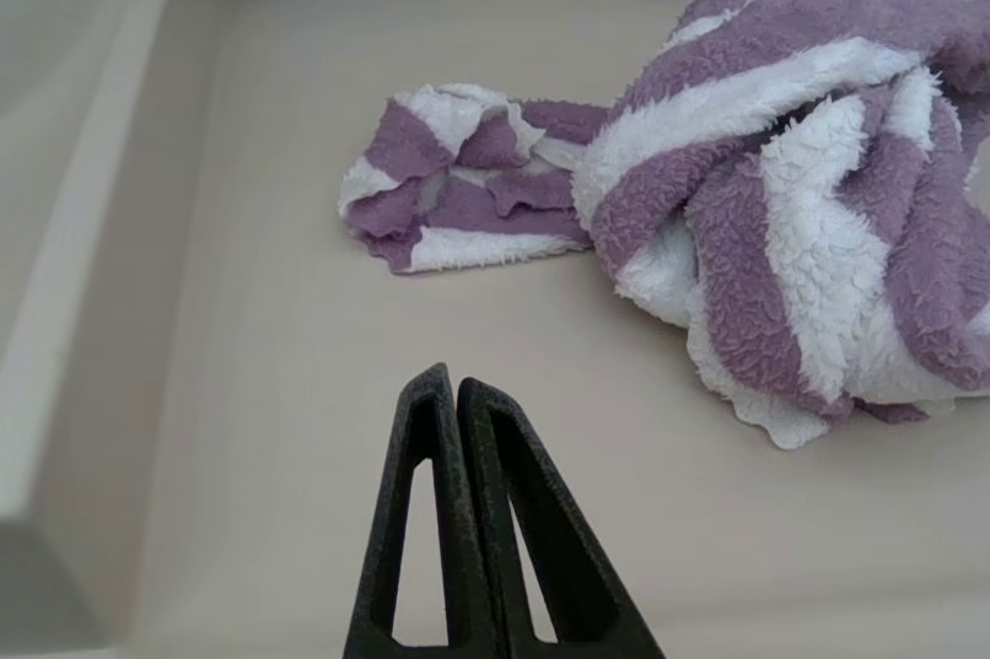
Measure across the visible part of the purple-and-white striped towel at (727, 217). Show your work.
Physical span ~ 19.0 cm
Endpoints: (348, 223), (983, 213)
Apparent span = sqrt((983 - 348)**2 + (223 - 213)**2) = 635 px
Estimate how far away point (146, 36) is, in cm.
28.9
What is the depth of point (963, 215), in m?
0.190
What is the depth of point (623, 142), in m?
0.237
